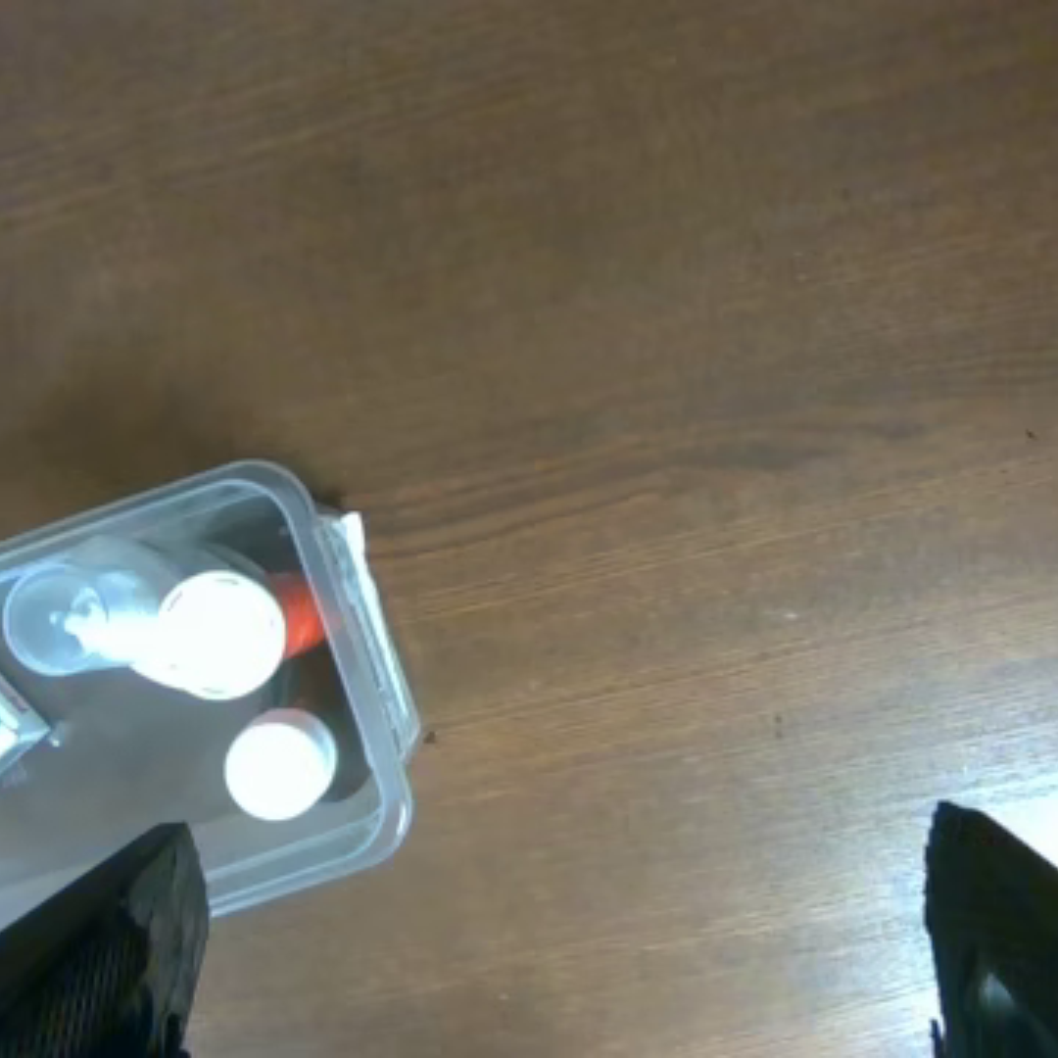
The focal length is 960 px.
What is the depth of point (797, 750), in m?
0.386
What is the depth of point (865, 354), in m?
0.383
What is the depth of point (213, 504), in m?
0.306
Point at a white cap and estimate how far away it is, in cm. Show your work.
Location: (283, 753)
Edge pixels: (239, 806), (322, 723)
Apparent size = √((322 − 239)² + (806 − 723)²) = 117 px
True size ≈ 3.5 cm
Depth = focal length × true size ÷ apparent size = 960 × 3.5 ÷ 117 = 28.7 cm
